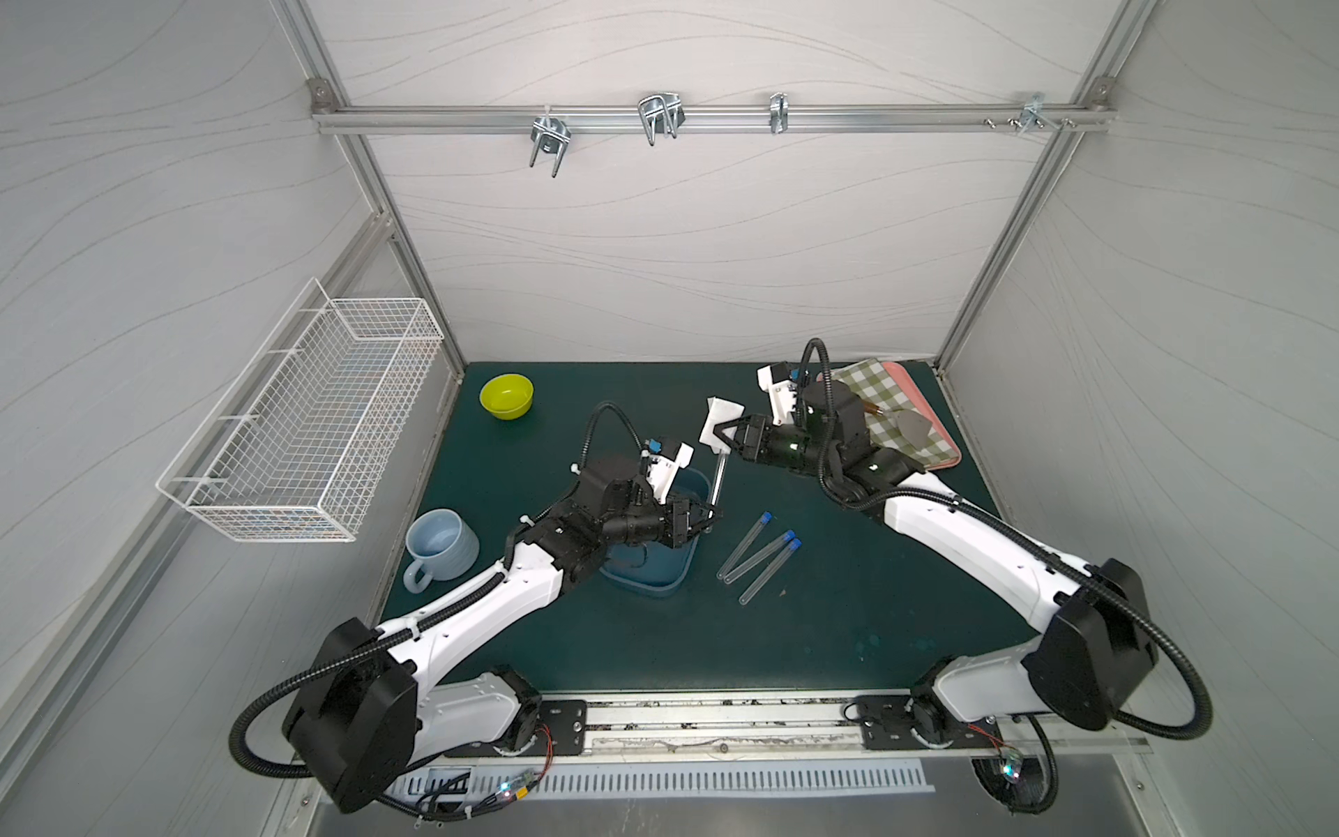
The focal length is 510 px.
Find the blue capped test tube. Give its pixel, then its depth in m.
(767, 518), 0.968 m
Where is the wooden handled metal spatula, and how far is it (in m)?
(916, 425), 1.104 m
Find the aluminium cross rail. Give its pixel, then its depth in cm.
(554, 122), 78.9 cm
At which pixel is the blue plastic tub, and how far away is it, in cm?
(650, 570), 90.2 cm
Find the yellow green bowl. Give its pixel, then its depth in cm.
(506, 397), 113.9 cm
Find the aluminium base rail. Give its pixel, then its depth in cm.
(663, 727), 76.5 cm
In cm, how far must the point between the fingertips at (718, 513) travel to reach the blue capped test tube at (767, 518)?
24.4
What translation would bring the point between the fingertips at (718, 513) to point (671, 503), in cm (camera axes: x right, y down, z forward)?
-6.7, -3.1, -8.5
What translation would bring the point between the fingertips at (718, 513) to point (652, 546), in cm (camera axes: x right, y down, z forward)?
-9.4, 3.3, -6.0
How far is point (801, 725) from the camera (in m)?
0.767
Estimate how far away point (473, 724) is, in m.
0.574
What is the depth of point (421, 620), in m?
0.451
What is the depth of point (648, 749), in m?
0.741
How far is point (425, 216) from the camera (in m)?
0.975
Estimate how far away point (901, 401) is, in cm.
115.8
